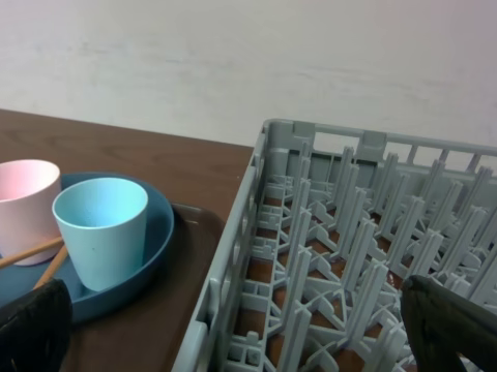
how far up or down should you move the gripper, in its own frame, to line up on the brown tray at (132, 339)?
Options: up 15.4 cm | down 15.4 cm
down 15.4 cm

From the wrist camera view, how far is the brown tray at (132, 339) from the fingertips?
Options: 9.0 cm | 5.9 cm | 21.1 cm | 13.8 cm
21.1 cm

